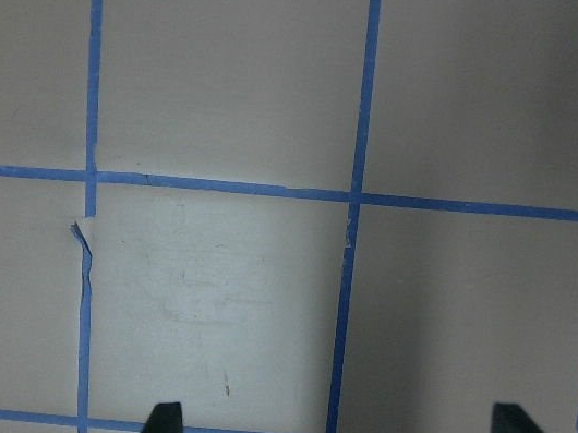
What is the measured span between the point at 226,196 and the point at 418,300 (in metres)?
0.205

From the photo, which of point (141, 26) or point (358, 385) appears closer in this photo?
point (141, 26)

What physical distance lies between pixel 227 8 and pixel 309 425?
396mm

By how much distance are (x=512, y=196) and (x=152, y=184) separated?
0.330 m

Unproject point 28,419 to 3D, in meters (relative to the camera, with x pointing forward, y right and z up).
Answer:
(0.492, -0.256, -0.200)

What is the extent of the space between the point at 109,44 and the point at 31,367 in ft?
1.029

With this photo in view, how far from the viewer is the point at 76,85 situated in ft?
1.509

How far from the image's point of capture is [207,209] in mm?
469

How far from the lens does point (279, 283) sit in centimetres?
47.5

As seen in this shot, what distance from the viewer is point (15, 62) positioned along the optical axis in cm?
45.9

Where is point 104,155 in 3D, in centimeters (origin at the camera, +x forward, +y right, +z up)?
(46.6, -16.9, 5.6)

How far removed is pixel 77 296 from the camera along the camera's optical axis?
0.479m

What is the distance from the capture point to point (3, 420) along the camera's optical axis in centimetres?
49.3

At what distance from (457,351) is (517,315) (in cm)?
6.6

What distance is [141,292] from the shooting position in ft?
1.568

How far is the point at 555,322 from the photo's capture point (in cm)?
47.3

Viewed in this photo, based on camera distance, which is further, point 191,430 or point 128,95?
point 191,430

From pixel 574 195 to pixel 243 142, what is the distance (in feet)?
1.005

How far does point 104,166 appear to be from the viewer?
0.467 m

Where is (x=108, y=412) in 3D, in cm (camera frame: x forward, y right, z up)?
(49.0, -17.7, -19.2)

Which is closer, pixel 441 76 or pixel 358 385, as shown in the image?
pixel 441 76
